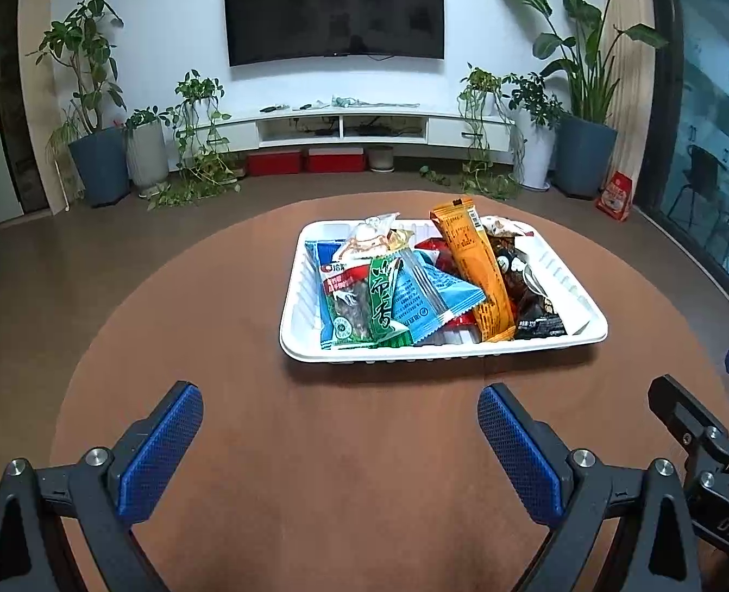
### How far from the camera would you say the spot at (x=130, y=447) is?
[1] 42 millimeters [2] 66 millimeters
2

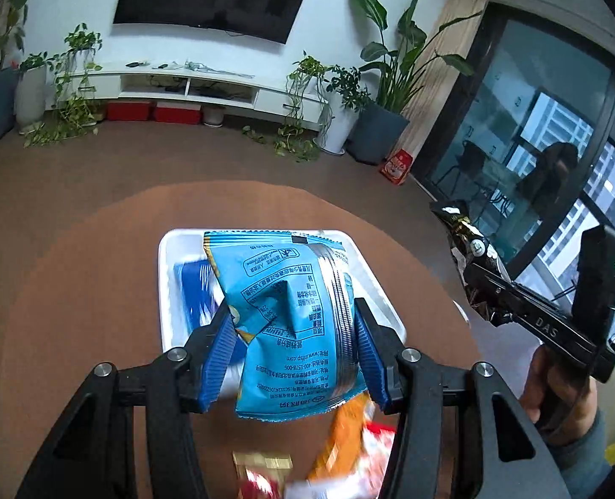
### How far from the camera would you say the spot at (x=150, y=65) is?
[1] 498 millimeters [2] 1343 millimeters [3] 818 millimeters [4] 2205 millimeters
2

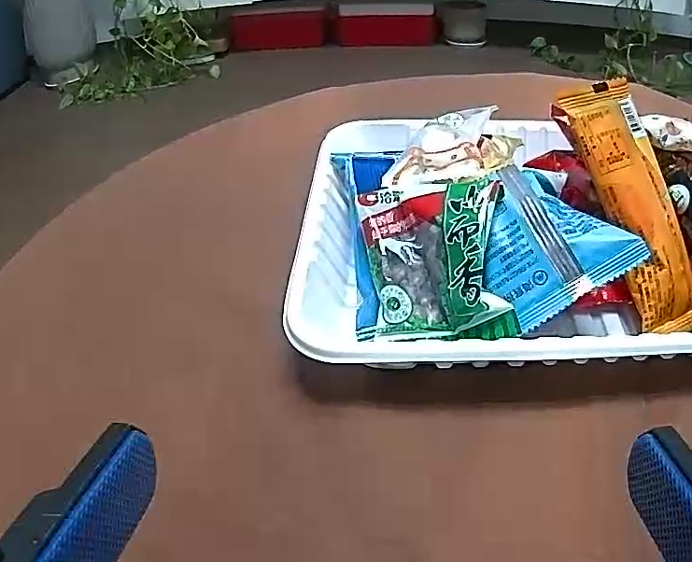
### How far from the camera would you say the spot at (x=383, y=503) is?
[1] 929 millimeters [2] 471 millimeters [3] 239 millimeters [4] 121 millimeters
3

